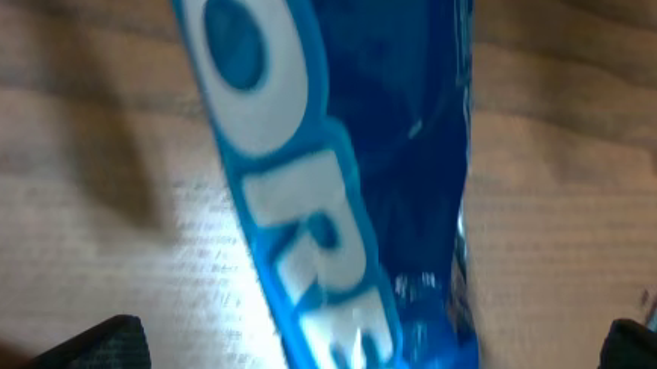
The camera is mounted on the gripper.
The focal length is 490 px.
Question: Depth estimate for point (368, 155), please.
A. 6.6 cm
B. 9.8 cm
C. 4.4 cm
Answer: A.

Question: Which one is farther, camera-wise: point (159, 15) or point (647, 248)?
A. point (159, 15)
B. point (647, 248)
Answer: B.

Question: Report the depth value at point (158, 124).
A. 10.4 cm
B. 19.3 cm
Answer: A.

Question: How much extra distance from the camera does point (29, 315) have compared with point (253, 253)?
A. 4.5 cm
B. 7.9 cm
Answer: A.

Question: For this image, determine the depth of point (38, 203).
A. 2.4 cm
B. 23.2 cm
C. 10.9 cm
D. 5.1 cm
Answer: C.

